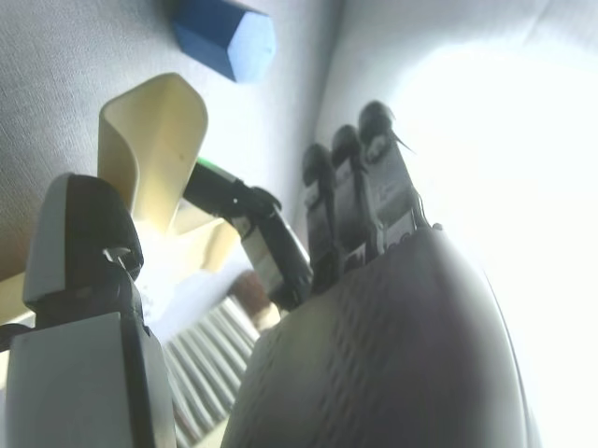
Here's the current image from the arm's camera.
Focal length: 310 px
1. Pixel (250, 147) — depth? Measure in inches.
Its depth is about 9.5 in.
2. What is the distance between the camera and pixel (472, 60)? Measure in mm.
Depth: 208 mm.
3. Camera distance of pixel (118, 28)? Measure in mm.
122 mm, roughly.
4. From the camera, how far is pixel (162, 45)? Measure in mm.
It's about 141 mm away.
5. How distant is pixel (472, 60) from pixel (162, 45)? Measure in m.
About 0.192 m, straight-line.
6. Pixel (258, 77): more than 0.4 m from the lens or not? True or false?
false
